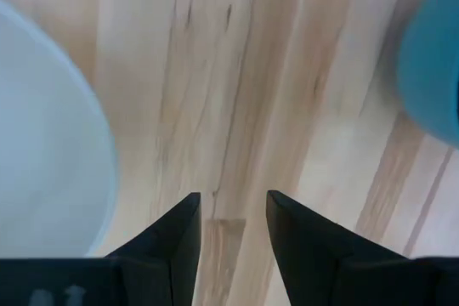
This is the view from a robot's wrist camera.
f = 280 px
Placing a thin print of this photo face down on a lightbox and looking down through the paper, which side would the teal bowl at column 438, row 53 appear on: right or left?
Left
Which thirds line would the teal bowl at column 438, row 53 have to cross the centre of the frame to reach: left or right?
Left
